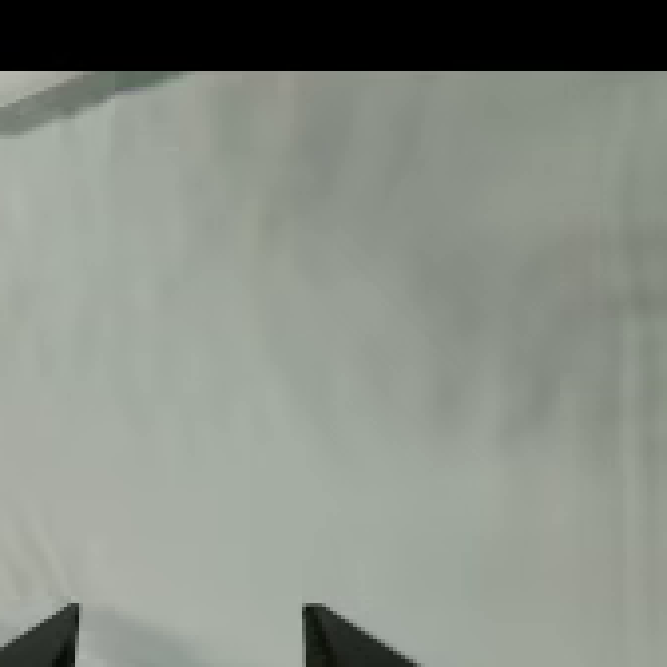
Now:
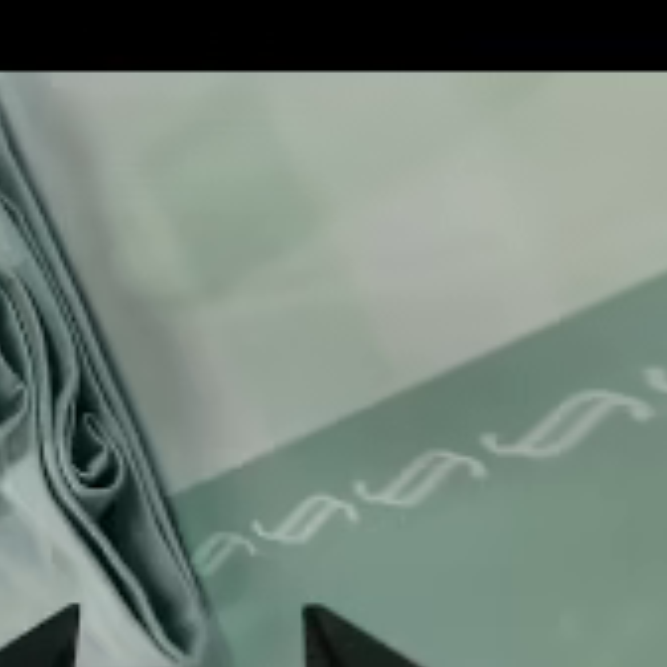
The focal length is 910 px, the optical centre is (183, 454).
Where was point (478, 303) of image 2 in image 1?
out of view
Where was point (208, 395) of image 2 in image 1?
out of view
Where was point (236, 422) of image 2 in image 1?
out of view
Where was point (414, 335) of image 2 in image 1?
out of view
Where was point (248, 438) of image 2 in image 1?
out of view
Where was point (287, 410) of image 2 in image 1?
out of view
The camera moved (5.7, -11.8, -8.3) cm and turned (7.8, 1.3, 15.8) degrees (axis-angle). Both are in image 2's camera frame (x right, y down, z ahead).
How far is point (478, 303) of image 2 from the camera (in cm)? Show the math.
Same point in image 1: out of view, so can't triangulate
Estimated depth ≈ 19.7 cm
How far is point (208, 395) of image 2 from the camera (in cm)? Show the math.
Same point in image 1: out of view, so can't triangulate
Estimated depth ≈ 25.4 cm
